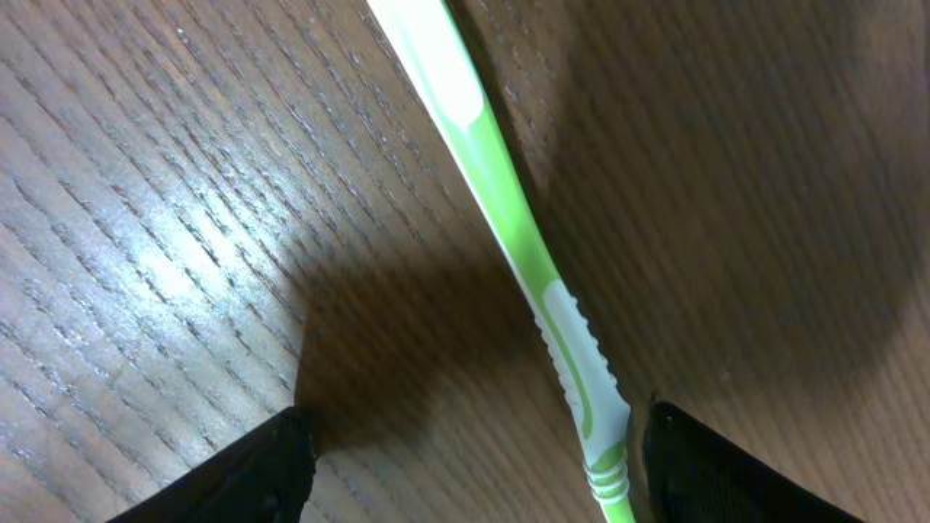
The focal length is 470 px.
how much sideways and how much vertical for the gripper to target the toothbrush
Needs 0.7 centimeters to the left and 7.3 centimeters up to point at the toothbrush.
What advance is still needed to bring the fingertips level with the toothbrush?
Close to 1.2 centimeters.
